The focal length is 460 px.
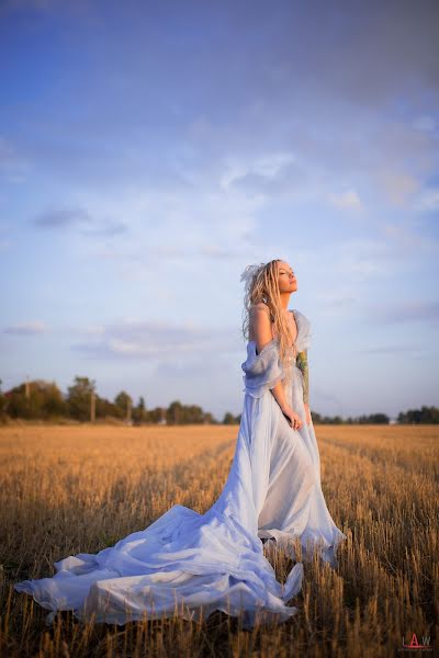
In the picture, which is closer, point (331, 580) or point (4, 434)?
point (331, 580)

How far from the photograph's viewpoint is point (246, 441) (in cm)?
393

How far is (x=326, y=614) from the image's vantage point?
2.81 m

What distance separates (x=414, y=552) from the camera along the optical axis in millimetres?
3766

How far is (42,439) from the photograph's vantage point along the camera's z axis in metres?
24.5

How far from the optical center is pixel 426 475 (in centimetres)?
864

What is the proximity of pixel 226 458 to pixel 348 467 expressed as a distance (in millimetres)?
4370

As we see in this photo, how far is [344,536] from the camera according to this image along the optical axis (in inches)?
157

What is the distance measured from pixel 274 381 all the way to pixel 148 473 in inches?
290

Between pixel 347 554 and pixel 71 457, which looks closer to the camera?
pixel 347 554

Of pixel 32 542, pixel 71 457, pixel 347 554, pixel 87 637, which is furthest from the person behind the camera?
pixel 71 457

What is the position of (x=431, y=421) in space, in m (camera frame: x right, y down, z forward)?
(36.13, 15.78, 78.44)

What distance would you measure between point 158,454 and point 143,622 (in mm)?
12637

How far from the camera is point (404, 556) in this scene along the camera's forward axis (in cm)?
391

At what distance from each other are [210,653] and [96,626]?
0.72 metres

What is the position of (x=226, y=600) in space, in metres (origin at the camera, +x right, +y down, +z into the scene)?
(0.04, 1.63, 2.77)

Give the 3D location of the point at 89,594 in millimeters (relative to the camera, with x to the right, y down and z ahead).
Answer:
(-754, 1544, 2674)

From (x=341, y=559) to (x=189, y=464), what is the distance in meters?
8.72

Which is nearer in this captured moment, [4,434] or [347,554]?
[347,554]

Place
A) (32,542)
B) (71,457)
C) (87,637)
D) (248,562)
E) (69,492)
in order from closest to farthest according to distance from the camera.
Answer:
(87,637) → (248,562) → (32,542) → (69,492) → (71,457)

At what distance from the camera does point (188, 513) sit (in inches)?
157

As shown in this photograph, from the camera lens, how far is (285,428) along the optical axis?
4055 mm

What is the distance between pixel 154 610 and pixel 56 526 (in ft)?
9.35
